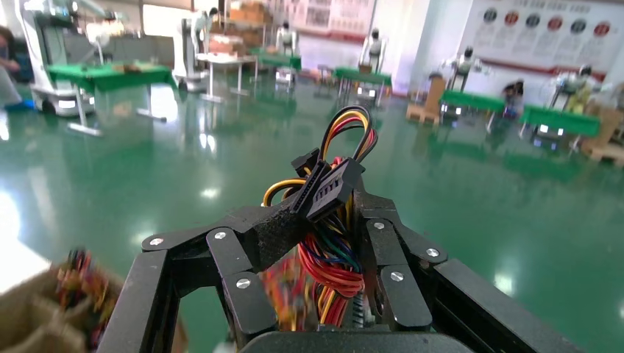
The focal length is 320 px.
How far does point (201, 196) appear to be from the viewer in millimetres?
2659

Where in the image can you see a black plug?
(328, 187)

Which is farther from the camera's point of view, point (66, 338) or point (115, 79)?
point (115, 79)

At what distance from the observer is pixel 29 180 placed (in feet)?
8.36

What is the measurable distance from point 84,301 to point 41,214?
2.19 m

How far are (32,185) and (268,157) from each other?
6.635 ft

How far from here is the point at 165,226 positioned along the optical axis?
2.26 meters

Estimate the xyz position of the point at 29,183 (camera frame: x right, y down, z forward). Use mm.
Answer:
(-2245, 23, 2505)

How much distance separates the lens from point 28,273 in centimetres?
90.4

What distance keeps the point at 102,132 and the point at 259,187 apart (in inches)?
82.40

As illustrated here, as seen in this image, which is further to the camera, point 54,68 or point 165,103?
point 165,103

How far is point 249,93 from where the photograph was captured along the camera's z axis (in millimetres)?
5963

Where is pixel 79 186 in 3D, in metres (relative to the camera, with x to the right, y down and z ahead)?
(-1.892, 0.047, 2.563)

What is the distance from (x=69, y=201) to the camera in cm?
237.3

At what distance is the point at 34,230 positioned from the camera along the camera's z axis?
203.8 centimetres

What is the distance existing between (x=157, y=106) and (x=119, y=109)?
510mm

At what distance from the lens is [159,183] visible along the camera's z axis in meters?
2.77

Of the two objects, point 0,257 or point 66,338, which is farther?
point 0,257
